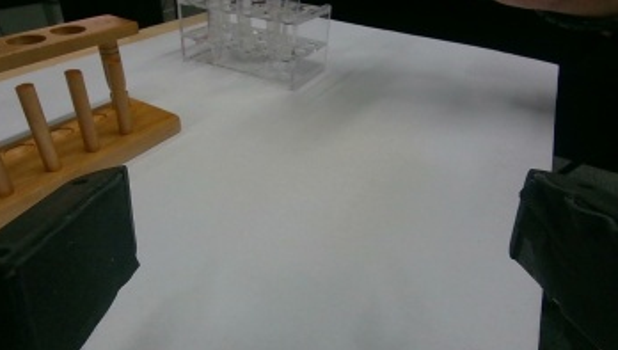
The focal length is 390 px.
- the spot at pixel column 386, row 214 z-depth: 0.257 m
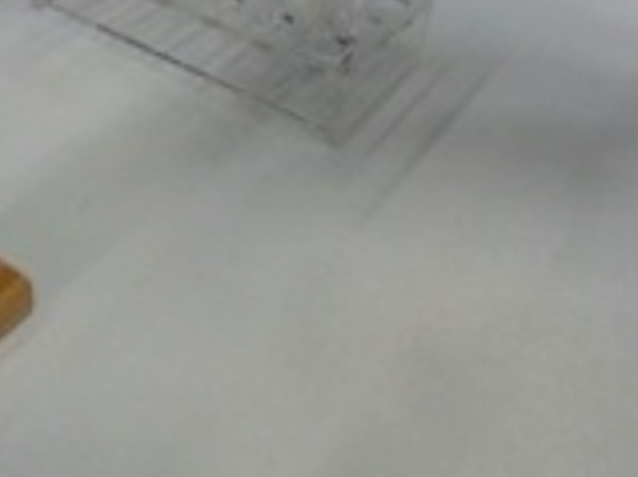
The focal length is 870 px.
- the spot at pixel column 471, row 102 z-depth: 0.378 m
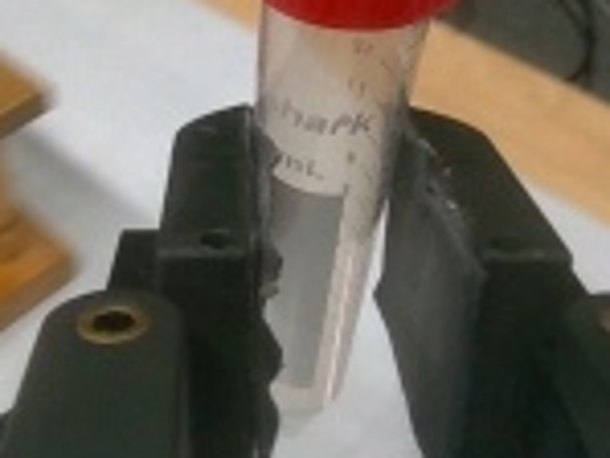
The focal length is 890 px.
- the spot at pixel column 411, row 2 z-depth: 0.062 m
